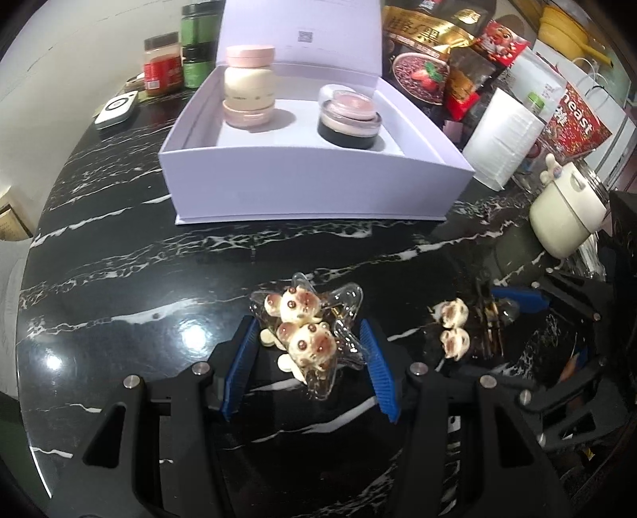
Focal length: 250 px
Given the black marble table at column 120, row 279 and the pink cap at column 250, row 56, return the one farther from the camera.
the pink cap

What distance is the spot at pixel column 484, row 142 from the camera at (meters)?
0.230 m

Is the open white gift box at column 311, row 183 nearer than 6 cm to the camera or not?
no

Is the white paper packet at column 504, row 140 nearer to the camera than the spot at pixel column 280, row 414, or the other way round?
the spot at pixel column 280, row 414

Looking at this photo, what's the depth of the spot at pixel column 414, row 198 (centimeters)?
17.2 cm

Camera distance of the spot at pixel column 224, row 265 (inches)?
5.7 in

